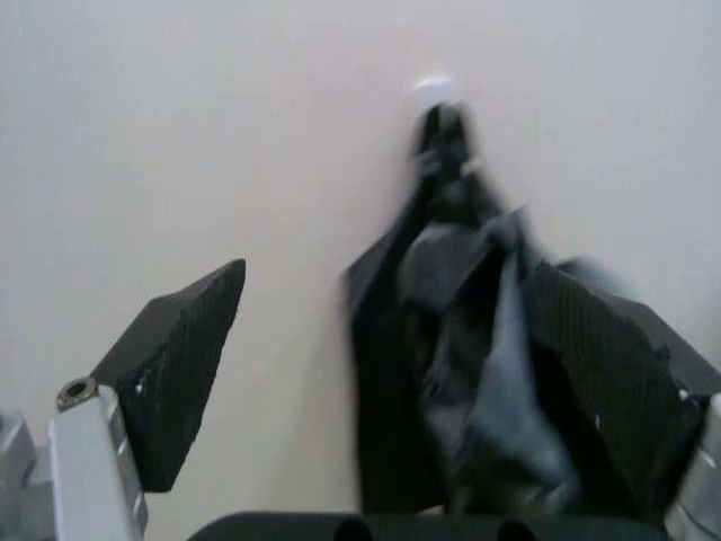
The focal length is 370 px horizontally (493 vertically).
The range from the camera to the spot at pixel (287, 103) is 37.3 cm.
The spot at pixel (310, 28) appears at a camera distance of 36.8 cm.
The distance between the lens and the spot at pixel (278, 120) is 37.4 cm.
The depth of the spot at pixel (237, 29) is 35.6 cm.
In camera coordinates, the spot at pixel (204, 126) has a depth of 36.1 cm.
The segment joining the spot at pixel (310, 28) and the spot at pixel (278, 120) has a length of 7.5 cm.
